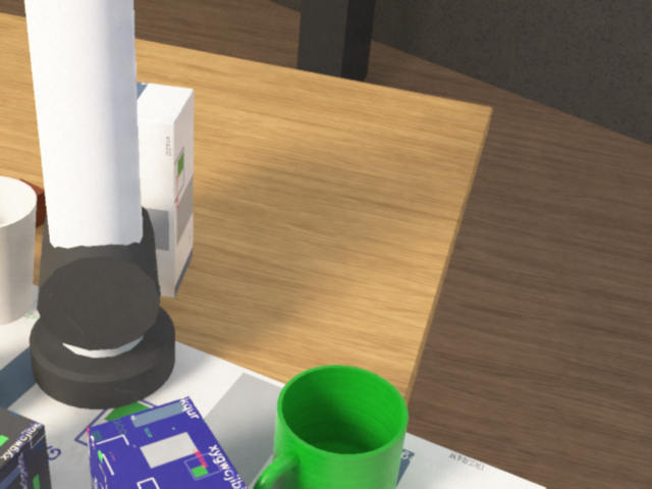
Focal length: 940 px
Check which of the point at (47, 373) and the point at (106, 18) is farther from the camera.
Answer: point at (47, 373)
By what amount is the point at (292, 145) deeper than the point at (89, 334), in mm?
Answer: 409
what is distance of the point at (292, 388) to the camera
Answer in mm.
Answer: 638
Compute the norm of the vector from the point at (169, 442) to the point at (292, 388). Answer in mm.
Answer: 95
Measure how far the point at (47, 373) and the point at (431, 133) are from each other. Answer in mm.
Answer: 597
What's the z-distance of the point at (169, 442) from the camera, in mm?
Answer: 585
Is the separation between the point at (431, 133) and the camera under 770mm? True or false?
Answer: false
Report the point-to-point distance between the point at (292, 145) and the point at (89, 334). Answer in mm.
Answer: 465
